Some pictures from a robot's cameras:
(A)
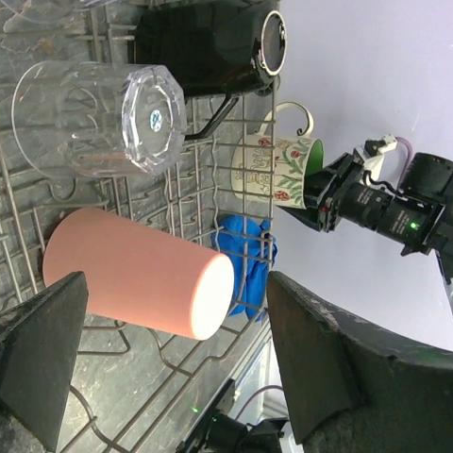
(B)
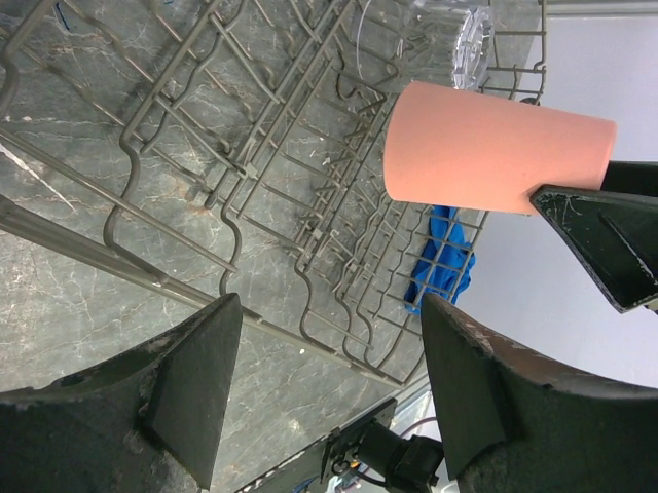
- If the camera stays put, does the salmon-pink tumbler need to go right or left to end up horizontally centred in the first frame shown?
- right
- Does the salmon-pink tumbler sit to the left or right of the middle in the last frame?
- right
